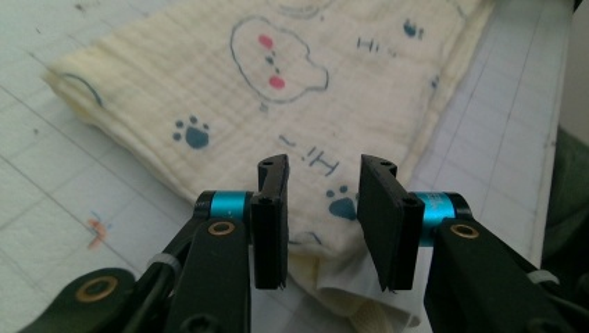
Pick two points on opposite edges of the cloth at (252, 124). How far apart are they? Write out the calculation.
Actual span ~ 16.3 cm
Edge pixels: (46, 75), (415, 163)
Apparent span = sqrt((415 - 46)**2 + (163 - 75)**2) = 379 px
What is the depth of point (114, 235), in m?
0.105
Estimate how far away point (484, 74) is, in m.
0.192
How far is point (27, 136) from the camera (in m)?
0.119
